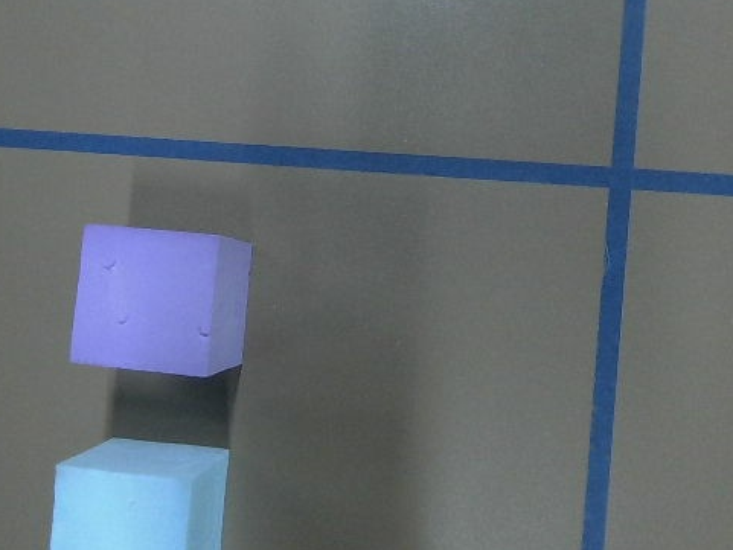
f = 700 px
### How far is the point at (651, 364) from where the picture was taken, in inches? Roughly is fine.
Roughly 13 inches.

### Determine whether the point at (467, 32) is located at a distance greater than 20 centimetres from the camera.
Yes.

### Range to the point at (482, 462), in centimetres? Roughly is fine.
Close to 34 centimetres.

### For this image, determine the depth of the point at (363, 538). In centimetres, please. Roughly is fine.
I'd estimate 35 centimetres.

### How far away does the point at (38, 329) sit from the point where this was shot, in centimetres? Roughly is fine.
It's roughly 36 centimetres from the lens.

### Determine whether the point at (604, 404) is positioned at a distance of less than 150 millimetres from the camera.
No.

